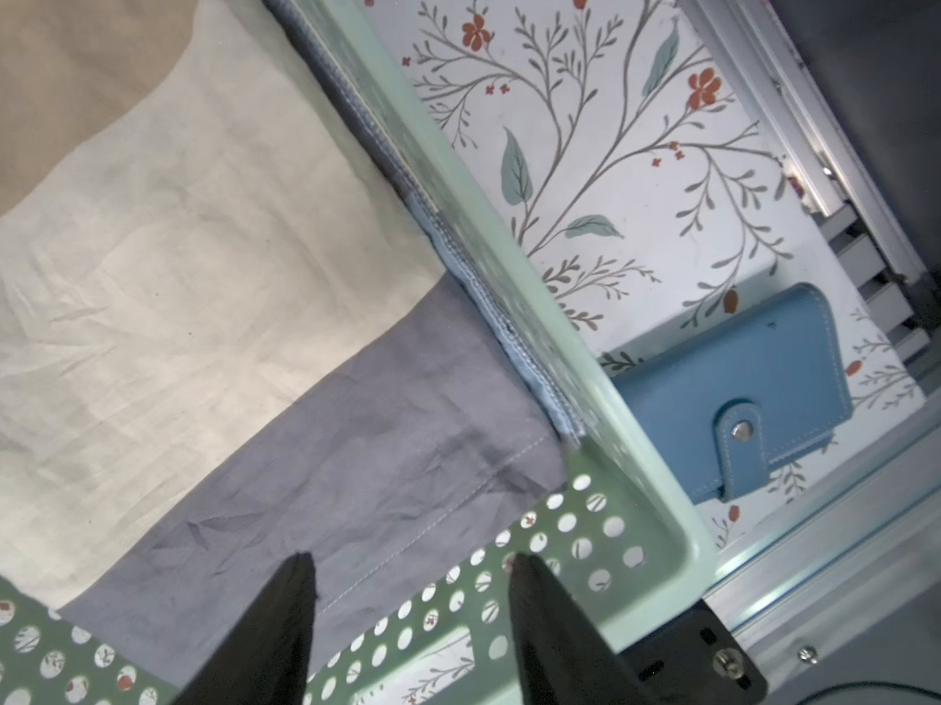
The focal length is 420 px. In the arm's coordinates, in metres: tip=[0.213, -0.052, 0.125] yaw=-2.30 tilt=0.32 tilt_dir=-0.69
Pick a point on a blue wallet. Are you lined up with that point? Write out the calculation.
Blue wallet: at (742, 400)
Going straight down, the gripper lands at: (425, 432)
Offset right in the image ≈ 0.150 m
Offset up in the image ≈ 0.012 m
Image right, in the arm's axes = (cos(yaw), sin(yaw)) = (cos(-2.30), sin(-2.30)) = (-0.666, -0.746)
Image up, in the arm's axes = (-sin(yaw), cos(yaw)) = (0.746, -0.666)
Move = offset right * image right + offset up * image up = 0.150 * (-0.666, -0.746) + 0.012 * (0.746, -0.666) = (-0.091, -0.120) m
Goal = tip + move = (0.213, -0.052) + (-0.091, -0.120) = (0.122, -0.172) m
Distance to move = sqrt((-0.091)^2 + (-0.120)^2) = 0.151 m
Lined up (within 0.02 m)? 0.151 >= 0.02, so no
